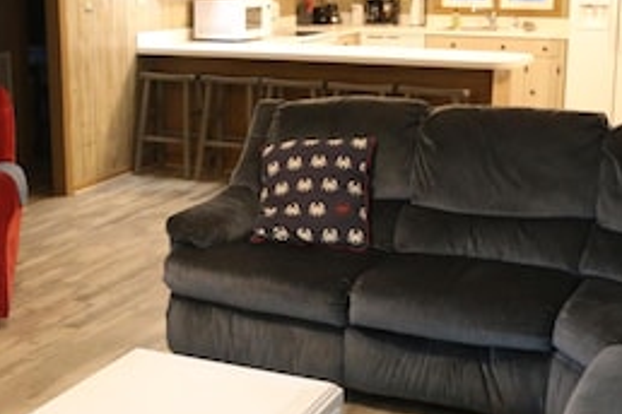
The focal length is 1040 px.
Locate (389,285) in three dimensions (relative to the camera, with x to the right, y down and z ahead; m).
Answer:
(0.25, 0.26, 3.42)

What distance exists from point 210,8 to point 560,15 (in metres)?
3.56

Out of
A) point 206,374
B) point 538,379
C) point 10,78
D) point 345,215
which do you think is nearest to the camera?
point 206,374

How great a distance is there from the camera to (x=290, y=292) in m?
3.51

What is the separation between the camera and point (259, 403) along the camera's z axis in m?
2.56

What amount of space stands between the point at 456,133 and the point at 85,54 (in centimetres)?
349

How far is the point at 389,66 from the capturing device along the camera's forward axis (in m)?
6.66

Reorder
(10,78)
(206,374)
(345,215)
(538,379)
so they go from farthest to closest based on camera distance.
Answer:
1. (10,78)
2. (345,215)
3. (538,379)
4. (206,374)

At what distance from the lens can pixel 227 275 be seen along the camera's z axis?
361 centimetres

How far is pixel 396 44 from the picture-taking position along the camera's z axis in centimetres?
960

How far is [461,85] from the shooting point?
646 centimetres

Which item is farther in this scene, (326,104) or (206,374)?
(326,104)

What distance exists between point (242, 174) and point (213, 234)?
497 millimetres

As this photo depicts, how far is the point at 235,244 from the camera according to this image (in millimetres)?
3833

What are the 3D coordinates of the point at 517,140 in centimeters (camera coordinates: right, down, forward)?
(74, -24, 383)

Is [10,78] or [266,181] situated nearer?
[266,181]

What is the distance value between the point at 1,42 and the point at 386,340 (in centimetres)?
488

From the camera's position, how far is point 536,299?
329 cm

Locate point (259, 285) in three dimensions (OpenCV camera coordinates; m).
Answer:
(-0.18, 0.27, 3.56)

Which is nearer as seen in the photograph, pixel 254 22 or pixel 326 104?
pixel 326 104

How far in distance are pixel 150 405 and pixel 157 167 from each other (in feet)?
16.7

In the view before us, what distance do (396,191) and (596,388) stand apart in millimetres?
1534

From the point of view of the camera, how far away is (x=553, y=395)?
10.5 ft
